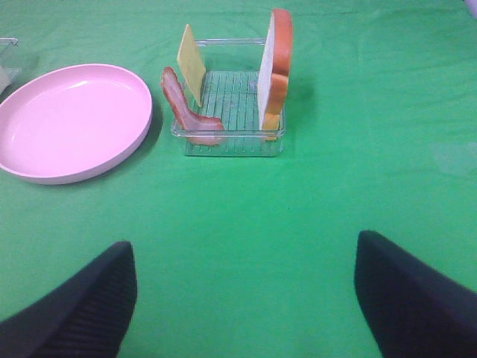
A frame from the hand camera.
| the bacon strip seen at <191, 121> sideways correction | 5.6cm left |
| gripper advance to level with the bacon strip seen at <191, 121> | 36.0cm |
